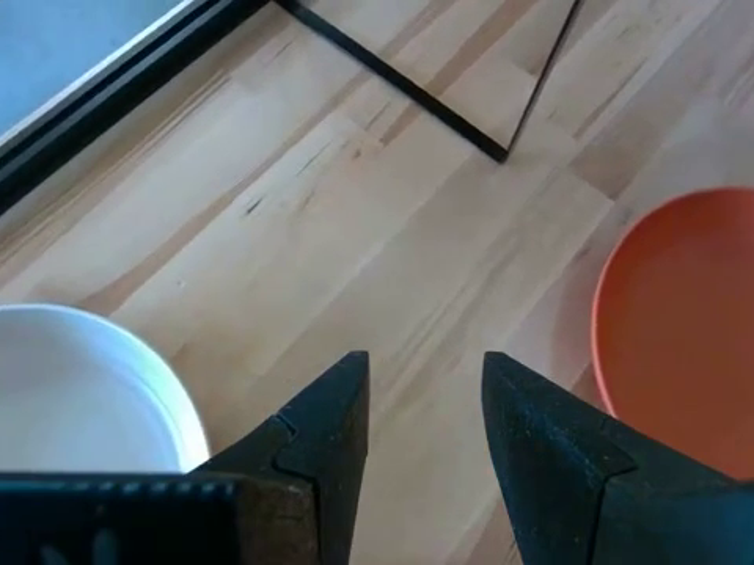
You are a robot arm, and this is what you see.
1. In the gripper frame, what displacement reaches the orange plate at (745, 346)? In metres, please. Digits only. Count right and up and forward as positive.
(0.198, -0.077, 0.168)
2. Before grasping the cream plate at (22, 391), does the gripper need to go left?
Yes.
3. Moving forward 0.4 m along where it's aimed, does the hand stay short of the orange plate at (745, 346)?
No.
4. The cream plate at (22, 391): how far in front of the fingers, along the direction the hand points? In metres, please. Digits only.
0.138
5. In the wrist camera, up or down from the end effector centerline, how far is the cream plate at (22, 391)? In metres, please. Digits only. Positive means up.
-0.090
